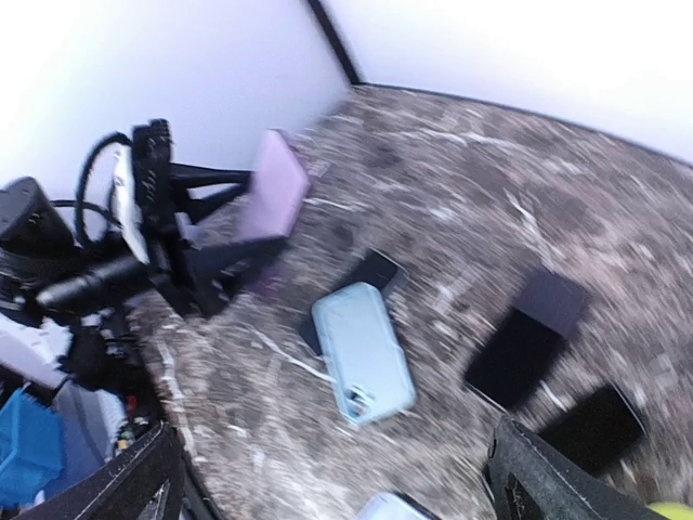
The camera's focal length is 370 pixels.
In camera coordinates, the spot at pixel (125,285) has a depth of 25.0 centimetres.
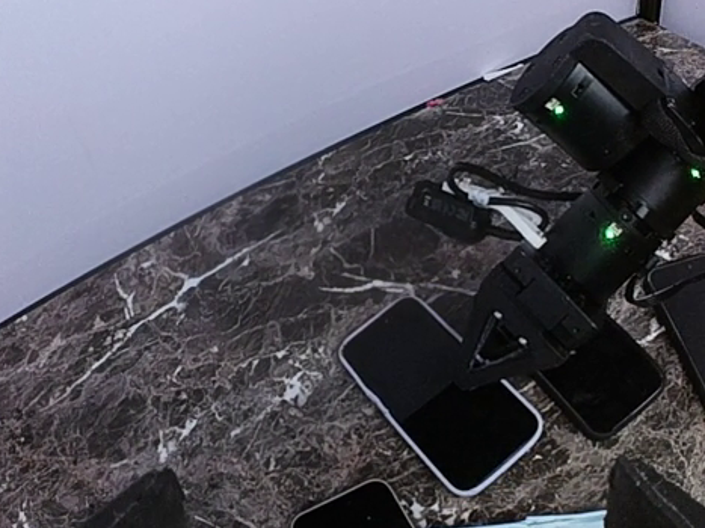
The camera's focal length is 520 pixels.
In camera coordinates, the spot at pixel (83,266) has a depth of 53.4 centimetres.
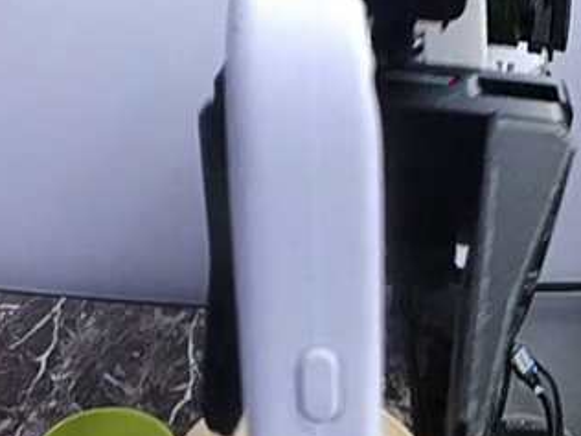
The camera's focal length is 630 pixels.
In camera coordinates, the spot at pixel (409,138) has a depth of 16.4 centimetres.
